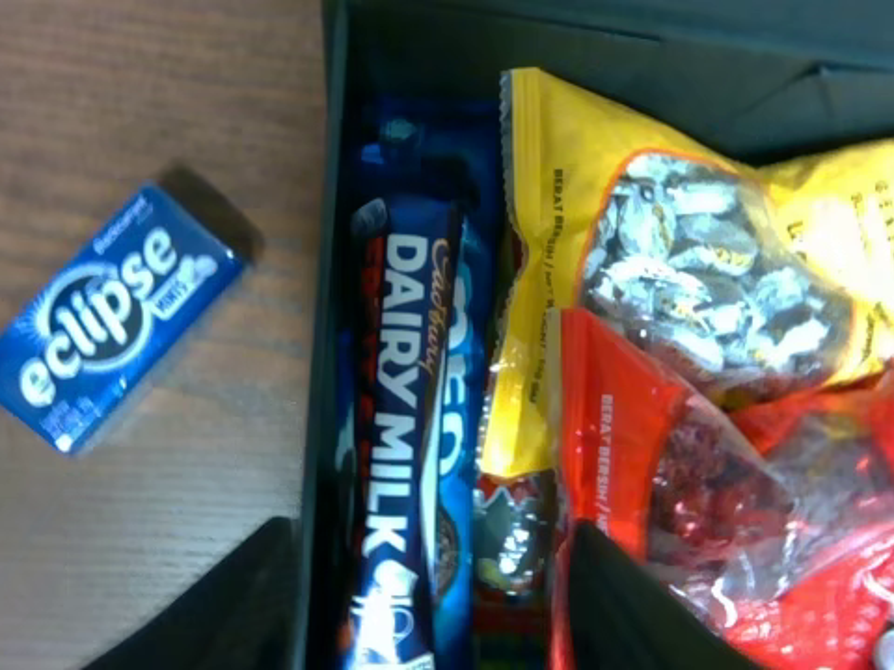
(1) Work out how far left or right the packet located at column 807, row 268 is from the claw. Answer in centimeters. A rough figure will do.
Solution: right: 11
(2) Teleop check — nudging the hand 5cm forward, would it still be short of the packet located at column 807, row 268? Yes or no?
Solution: yes
